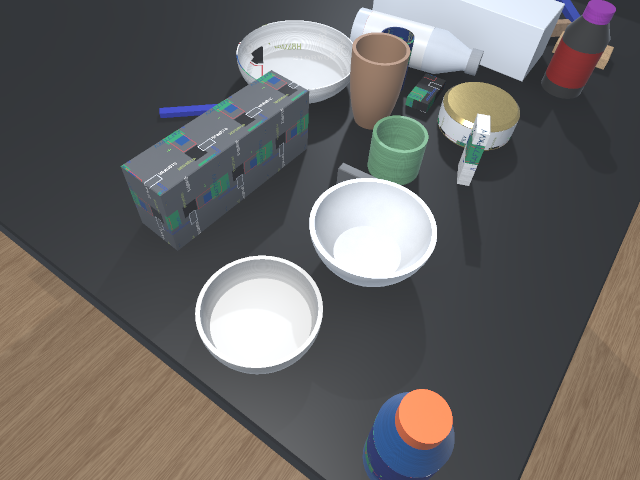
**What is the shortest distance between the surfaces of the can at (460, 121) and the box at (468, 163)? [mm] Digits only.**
26

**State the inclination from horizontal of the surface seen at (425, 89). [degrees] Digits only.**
0

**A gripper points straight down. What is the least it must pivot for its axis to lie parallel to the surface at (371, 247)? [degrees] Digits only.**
90

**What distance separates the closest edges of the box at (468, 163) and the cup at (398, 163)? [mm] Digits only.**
41

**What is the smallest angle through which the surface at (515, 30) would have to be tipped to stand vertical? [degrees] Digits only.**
0

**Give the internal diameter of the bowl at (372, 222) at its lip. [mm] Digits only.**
99

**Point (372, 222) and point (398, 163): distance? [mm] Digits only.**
69

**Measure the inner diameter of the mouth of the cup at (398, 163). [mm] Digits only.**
48

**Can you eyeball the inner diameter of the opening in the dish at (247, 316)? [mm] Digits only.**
92

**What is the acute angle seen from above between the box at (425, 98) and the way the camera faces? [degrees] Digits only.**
27

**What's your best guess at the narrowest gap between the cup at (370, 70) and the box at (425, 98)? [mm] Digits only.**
29

